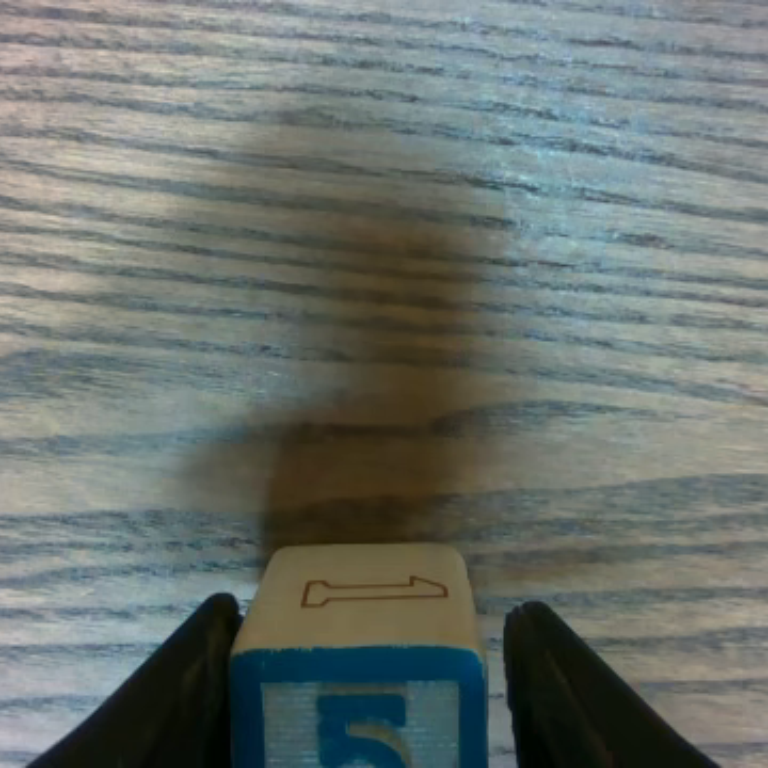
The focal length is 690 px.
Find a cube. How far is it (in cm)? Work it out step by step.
Pixel: (361, 651)
Endpoints: (231, 656), (483, 656)
Size in the image = 483 − 231 = 252 px
Actual size ≈ 2.7 cm
Distance = focal length × actual size ÷ size in the image = 690 × 2.7 ÷ 252 = 7.4 cm
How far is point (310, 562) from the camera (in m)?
0.096
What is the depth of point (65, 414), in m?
0.105
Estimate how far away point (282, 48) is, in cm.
9.8
